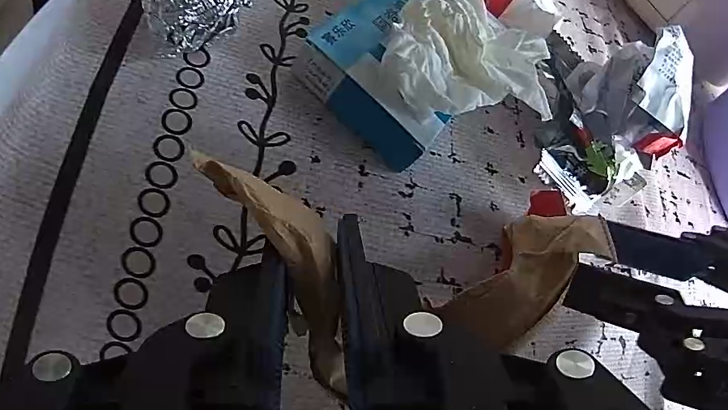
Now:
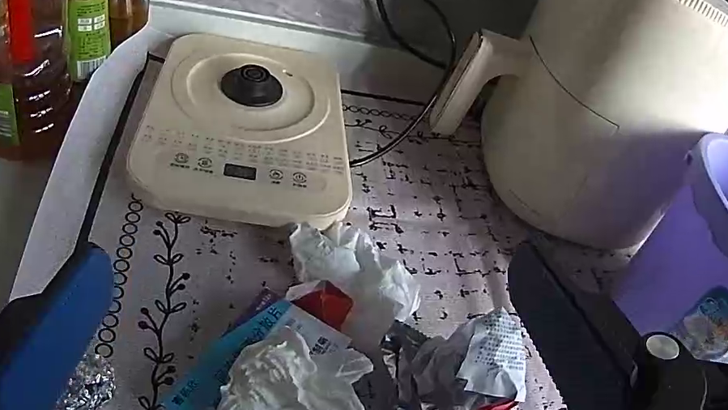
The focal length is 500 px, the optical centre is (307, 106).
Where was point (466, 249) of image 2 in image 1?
[589, 13]
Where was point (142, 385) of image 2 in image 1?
[267, 31]
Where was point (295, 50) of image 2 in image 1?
out of view
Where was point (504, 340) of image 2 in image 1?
[683, 60]
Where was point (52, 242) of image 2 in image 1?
out of view
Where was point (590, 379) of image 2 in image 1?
on the gripper
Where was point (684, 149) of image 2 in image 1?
out of view
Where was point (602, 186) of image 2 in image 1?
out of view
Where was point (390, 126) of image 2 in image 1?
out of view
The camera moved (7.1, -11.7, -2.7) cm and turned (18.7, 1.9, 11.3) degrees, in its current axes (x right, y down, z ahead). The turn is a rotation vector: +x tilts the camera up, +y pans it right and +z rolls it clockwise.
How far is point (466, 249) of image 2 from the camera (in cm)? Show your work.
Same point in image 1: (589, 13)
Lens distortion: too large to triangulate
Depth ≈ 38.7 cm
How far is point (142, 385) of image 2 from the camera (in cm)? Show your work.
Same point in image 1: (267, 31)
Lens distortion: too large to triangulate
Depth ≈ 24.3 cm
